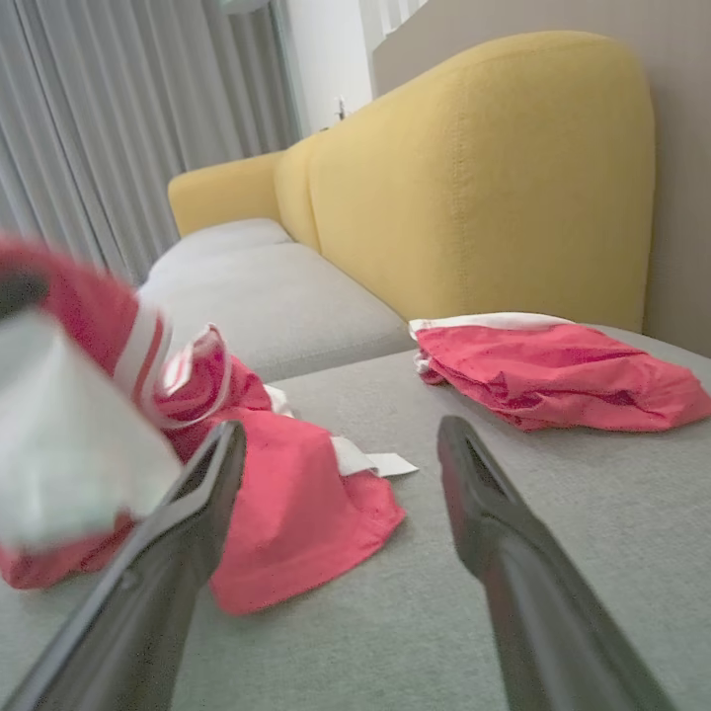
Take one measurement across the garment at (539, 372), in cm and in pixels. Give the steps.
Real span: about 20.1 cm
Edge pixels: (419, 372), (690, 372)
Apparent span = 690 - 419 = 271 px
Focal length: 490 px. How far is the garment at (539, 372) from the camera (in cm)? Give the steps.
Distance from the camera = focal length * real span / apparent span = 490 * 20.1 / 271 = 36.3 cm
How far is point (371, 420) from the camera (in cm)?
38.9
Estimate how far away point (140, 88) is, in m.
3.117
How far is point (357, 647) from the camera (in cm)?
22.3
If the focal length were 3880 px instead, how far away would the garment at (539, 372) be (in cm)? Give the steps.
Distance from the camera = focal length * real span / apparent span = 3880 * 20.1 / 271 = 287.8 cm
